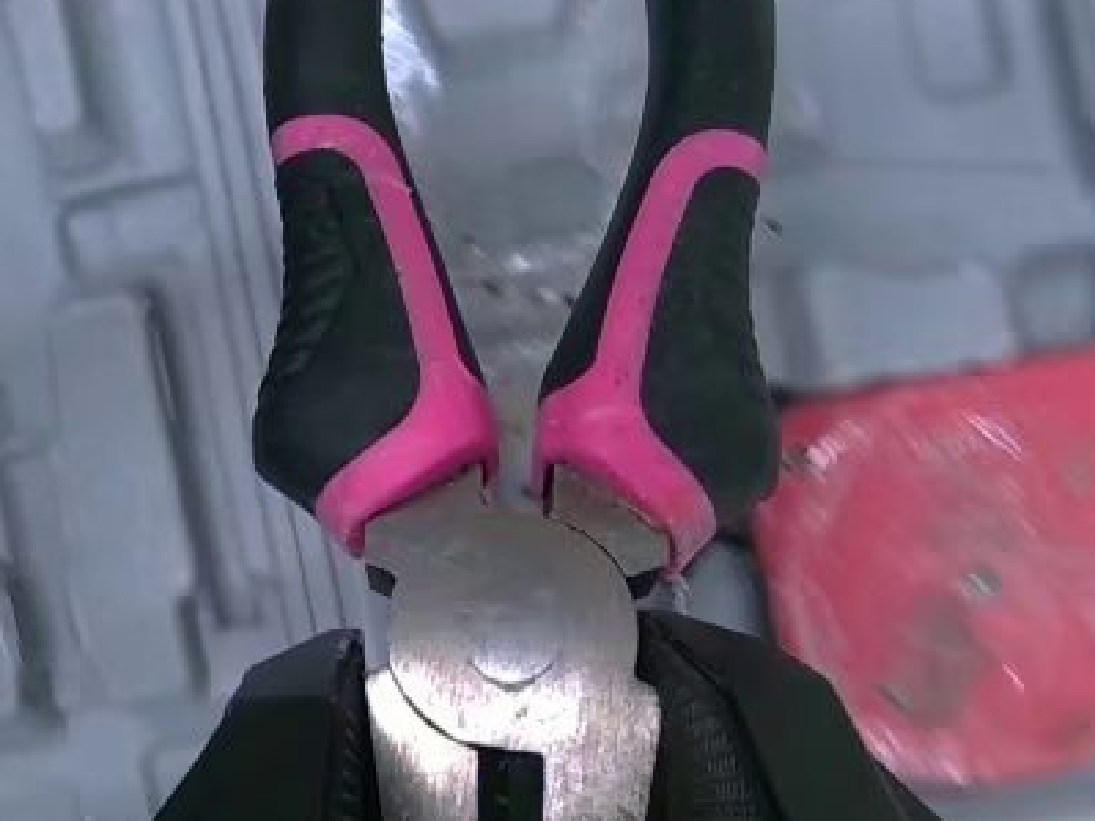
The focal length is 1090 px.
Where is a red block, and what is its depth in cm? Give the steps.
Position in the image: (964, 580)
Opposite edges: (946, 377), (1024, 779)
Size in the image = √((1024 − 946)² + (779 − 377)²) = 409 px
Actual size ≈ 5.6 cm
Distance = focal length × actual size / size in the image = 1090 × 5.6 / 409 = 14.9 cm
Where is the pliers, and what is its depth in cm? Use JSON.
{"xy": [503, 613], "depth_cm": 8.6}
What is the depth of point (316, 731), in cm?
7.3
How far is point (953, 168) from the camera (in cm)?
15.7
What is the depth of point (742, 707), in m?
0.07
